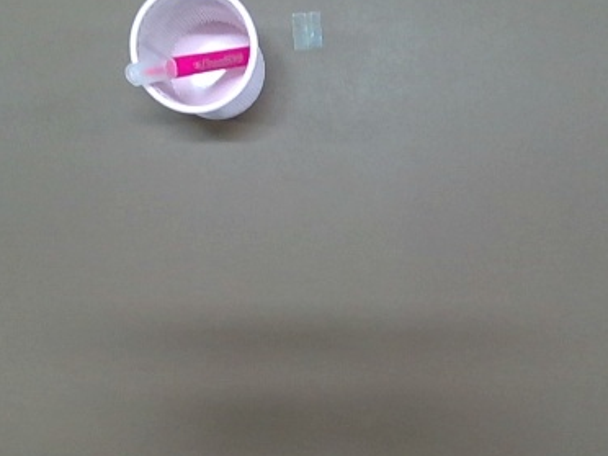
<question>What's the depth to pixel (121,272)?
Options: 56.5 centimetres | 117.0 centimetres</question>
<answer>56.5 centimetres</answer>
<question>In this picture, how far from the camera is pixel (335,178)?
Options: 96.7 centimetres | 169.4 centimetres | 55.2 centimetres</question>
<answer>55.2 centimetres</answer>
<question>what's the real distance pixel (234,66) to pixel (335,178)
Options: 6.4 centimetres | 12.5 centimetres</question>
<answer>12.5 centimetres</answer>
